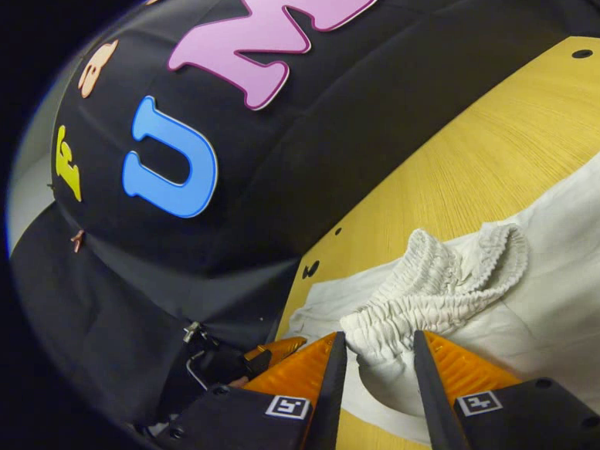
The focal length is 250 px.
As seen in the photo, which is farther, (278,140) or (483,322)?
(278,140)

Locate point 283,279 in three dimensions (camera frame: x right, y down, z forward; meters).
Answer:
(-0.060, 0.193, 0.777)

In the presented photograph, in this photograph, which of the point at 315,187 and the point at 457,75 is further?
the point at 315,187

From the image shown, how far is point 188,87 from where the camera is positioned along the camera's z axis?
0.40 metres

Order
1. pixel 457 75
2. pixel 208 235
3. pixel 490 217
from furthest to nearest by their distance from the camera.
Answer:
pixel 208 235
pixel 457 75
pixel 490 217

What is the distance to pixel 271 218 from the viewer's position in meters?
0.64

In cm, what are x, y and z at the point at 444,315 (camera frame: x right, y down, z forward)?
(9.6, 7.3, 13.9)

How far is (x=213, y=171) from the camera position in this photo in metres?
0.54

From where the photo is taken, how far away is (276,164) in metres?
0.53

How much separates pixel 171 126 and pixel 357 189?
474mm

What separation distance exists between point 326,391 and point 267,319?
0.85m

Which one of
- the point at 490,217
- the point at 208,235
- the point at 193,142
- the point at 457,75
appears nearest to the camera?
the point at 490,217

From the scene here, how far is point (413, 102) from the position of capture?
1.328 ft

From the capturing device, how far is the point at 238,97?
1.372ft

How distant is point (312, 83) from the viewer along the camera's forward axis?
1.296 ft

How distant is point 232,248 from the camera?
723mm

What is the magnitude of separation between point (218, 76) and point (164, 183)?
1.059ft

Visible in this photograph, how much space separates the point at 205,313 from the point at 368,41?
40.58 inches

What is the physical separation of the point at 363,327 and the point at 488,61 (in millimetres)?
584

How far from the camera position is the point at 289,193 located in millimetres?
578

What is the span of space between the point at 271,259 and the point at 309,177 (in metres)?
0.33

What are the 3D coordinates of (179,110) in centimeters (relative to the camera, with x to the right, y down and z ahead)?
(-27.9, -26.7, 43.5)

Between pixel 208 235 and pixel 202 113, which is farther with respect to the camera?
pixel 208 235
